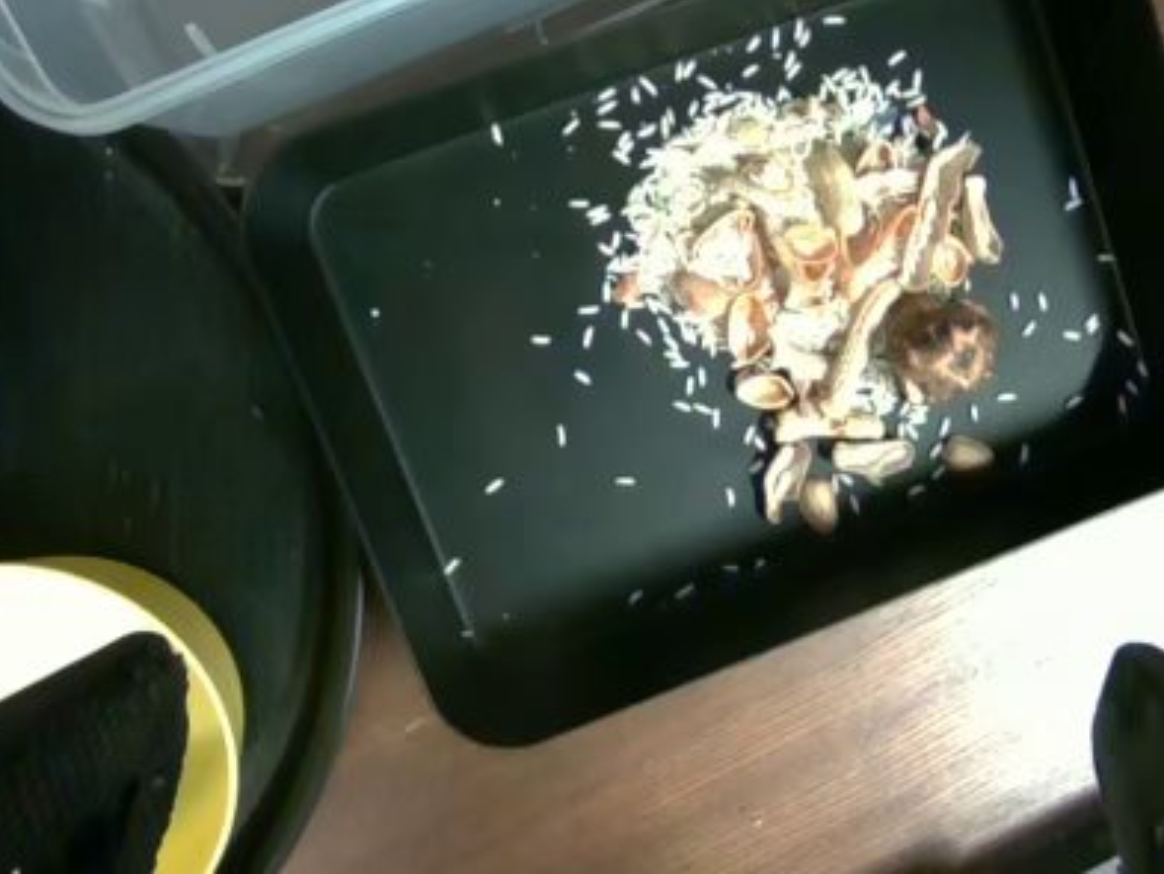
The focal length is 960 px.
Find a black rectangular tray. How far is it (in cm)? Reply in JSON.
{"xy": [620, 588], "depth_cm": 32.0}
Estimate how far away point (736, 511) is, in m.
0.322
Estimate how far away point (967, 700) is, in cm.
33.9
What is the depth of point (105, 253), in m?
0.293
